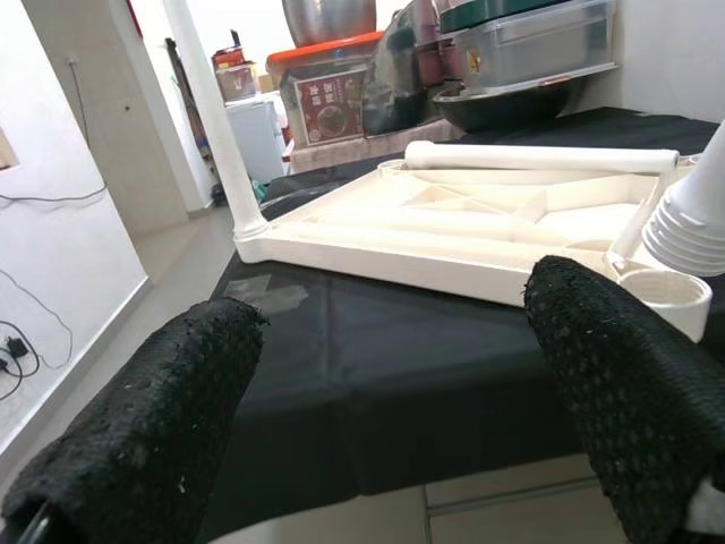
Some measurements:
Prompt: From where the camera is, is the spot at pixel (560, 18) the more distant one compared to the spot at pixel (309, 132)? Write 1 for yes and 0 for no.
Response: 0

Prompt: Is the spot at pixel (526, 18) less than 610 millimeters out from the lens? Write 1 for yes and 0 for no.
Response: 0

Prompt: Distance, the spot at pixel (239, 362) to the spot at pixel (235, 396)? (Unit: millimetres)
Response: 6 millimeters.

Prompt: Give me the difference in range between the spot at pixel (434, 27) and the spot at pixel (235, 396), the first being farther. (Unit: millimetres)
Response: 1278 millimeters.

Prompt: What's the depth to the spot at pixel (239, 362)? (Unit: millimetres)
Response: 86 millimeters.

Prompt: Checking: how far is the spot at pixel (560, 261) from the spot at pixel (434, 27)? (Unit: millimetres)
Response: 1464 millimeters.

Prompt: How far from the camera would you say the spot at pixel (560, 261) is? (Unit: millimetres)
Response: 94 millimeters.

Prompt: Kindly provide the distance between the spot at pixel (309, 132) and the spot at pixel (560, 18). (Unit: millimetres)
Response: 737 millimeters.

